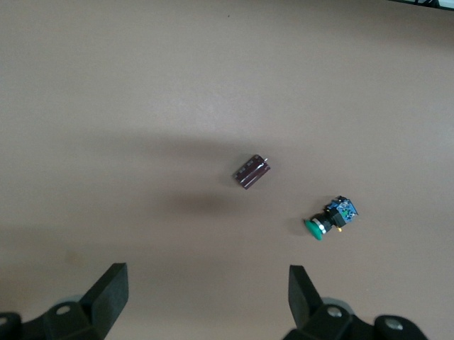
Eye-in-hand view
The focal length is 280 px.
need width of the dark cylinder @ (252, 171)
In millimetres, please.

Around 30 mm across.

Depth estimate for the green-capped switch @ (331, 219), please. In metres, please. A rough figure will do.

Around 0.44 m.

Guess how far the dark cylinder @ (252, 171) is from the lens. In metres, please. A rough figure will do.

I'd estimate 0.42 m.

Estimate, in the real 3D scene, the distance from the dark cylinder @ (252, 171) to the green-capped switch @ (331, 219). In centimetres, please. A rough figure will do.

Close to 15 cm.

